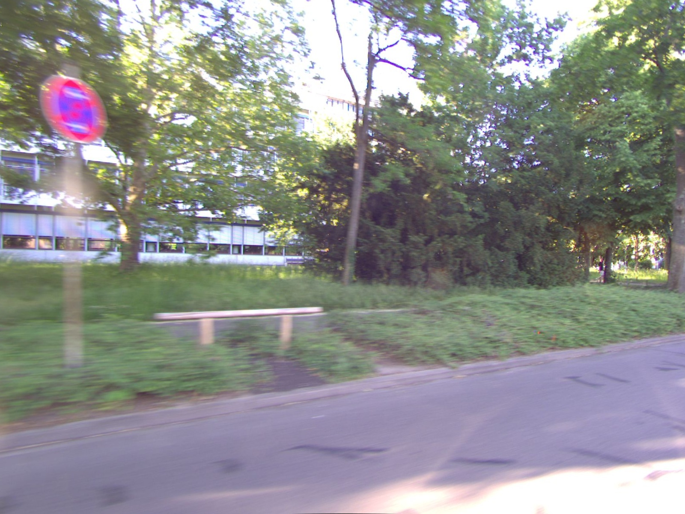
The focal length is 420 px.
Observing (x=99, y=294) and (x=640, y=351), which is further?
(x=99, y=294)

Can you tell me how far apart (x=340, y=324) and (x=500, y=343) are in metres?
2.69

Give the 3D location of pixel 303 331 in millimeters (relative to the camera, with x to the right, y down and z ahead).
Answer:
(-617, 1139, 6678)

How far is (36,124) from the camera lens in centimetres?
397

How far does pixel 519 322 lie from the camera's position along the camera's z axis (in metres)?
7.46

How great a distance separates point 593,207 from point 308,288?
12687 mm

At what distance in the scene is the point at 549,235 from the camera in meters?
17.5

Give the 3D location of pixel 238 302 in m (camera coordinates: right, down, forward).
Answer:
(-2.51, 1.06, 10.17)

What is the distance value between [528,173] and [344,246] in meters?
8.04

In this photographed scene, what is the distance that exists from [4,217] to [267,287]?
116ft

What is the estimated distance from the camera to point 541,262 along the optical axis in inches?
676

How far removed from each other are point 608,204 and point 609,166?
1.49 metres

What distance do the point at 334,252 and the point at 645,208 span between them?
12.4 metres

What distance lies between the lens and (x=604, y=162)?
17940 millimetres

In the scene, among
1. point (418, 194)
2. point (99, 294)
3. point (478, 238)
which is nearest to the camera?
point (99, 294)

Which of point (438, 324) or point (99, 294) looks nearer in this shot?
point (438, 324)

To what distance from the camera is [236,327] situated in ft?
22.4

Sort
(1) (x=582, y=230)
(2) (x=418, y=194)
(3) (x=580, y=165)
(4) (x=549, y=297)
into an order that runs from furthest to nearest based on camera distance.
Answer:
(1) (x=582, y=230), (3) (x=580, y=165), (2) (x=418, y=194), (4) (x=549, y=297)

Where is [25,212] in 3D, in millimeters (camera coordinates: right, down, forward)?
(-27021, -3641, 36381)

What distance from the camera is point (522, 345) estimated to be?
7034 millimetres

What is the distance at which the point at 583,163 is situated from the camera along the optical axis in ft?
58.7

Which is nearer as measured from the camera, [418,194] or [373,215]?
[418,194]

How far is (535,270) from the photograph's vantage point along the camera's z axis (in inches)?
672
